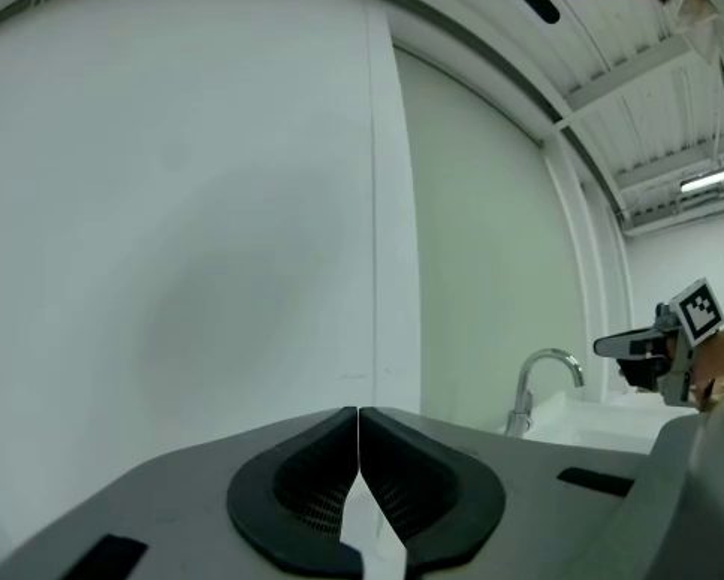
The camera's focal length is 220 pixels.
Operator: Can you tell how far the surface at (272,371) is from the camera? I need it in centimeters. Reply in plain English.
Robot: The surface at (272,371) has a depth from the camera of 29.9cm.
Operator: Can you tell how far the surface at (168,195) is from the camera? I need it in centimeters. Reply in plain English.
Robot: The surface at (168,195) has a depth from the camera of 27.0cm.
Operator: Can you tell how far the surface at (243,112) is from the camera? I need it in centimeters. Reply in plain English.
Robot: The surface at (243,112) has a depth from the camera of 33.8cm.
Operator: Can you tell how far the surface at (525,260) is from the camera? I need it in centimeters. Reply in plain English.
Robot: The surface at (525,260) has a depth from the camera of 90.8cm.
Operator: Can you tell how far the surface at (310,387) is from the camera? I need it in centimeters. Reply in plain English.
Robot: The surface at (310,387) has a depth from the camera of 31.7cm.
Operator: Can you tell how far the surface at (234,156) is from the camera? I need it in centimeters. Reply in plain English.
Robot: The surface at (234,156) has a depth from the camera of 32.2cm.
